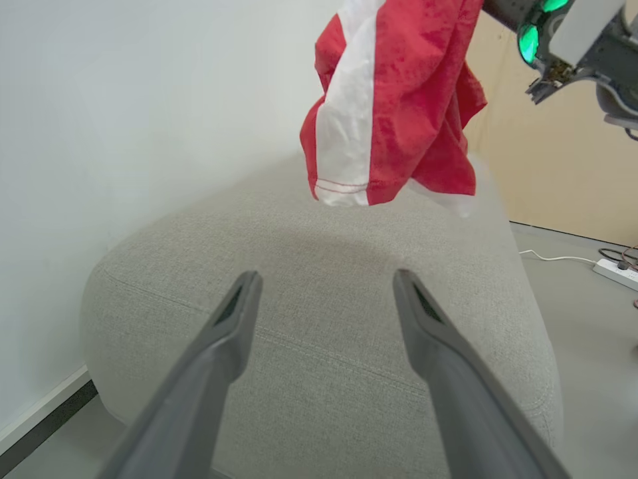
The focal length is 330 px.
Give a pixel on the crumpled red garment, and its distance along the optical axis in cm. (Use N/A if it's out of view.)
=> (391, 120), 20.7 cm
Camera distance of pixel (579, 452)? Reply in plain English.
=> About 54.3 cm from the camera.
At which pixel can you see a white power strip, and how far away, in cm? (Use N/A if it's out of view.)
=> (624, 277), 103.9 cm
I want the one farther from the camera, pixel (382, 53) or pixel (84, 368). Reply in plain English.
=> Pixel (84, 368) is the more distant one.
